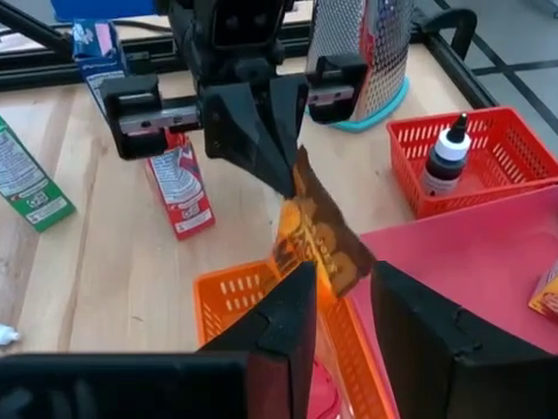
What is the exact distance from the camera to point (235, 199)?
41.6cm

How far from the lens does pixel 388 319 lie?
0.281 feet

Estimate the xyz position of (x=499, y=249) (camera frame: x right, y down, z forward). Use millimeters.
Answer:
(217, 40, 354)

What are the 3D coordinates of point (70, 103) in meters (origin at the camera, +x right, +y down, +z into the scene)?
(-0.286, -0.146, 0.536)

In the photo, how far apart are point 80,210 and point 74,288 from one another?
0.311ft

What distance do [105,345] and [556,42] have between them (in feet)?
8.82

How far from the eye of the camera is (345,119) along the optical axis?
0.32 metres

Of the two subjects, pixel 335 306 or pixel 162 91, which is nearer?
pixel 335 306

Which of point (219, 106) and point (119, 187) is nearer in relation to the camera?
point (219, 106)

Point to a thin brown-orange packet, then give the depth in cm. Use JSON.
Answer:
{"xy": [317, 236], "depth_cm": 20.1}

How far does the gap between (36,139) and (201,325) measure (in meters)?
0.37

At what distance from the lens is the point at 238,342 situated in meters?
0.06

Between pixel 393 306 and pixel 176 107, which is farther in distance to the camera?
pixel 176 107

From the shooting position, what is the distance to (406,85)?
512 millimetres

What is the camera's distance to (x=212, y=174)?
441mm

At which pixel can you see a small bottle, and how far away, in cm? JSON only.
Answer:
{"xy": [445, 154], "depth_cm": 32.2}

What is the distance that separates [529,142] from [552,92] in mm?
1878

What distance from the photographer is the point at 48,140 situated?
0.49 m

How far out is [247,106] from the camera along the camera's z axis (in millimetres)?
240
